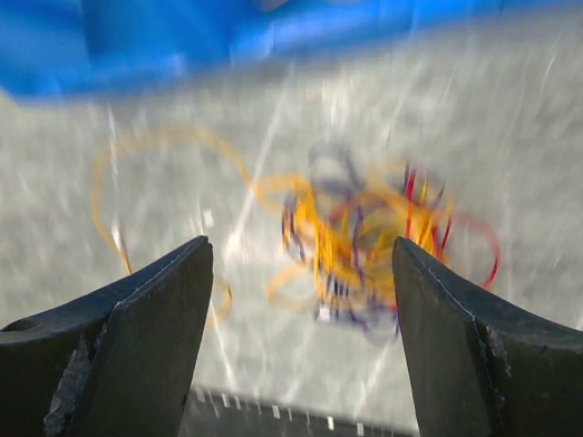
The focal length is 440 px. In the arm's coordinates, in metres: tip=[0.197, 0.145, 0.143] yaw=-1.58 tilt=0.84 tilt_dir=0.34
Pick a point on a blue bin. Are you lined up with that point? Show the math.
Blue bin: at (67, 9)
Where the gripper would land, going straight down: (387, 199)
Offset right in the picture ~ -0.235 m
Offset up in the picture ~ 0.134 m
Picture right, in the arm's axes = (cos(yaw), sin(yaw)) = (cos(-1.58), sin(-1.58)) = (-0.009, -1.000)
Picture up, in the arm's axes = (-sin(yaw), cos(yaw)) = (1.000, -0.009)
Move = offset right * picture right + offset up * picture up = -0.235 * (-0.009, -1.000) + 0.134 * (1.000, -0.009) = (0.136, 0.234) m
Goal = tip + move = (0.197, 0.145) + (0.136, 0.234) = (0.333, 0.379) m
Distance to move = sqrt(0.136**2 + 0.234**2) = 0.271 m
Lined up (within 0.02 m)? 0.271 >= 0.02, so no
